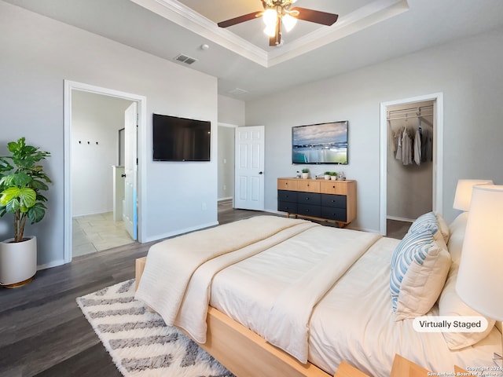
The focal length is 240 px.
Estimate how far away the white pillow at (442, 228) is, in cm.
152.7
